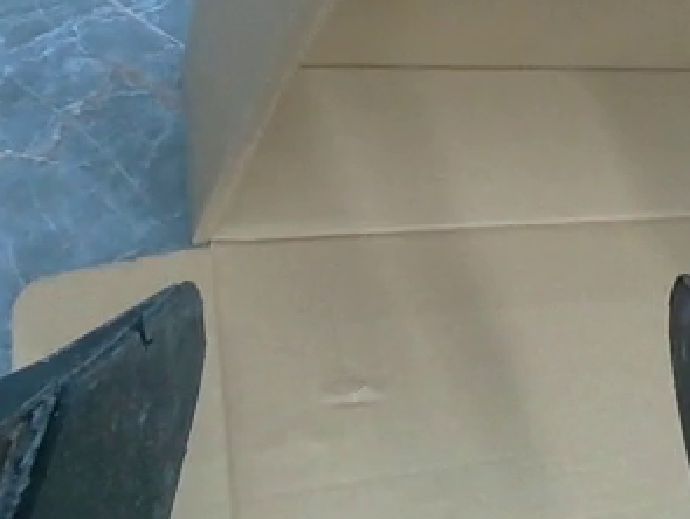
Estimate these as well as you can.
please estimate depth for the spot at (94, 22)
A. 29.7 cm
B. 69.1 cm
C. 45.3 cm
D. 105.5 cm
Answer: A
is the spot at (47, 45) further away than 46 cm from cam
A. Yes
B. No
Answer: B
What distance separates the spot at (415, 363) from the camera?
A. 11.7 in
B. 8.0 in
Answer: A
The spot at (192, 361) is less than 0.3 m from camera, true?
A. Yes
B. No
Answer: A
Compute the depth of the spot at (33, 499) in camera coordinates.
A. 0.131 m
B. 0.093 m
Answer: B
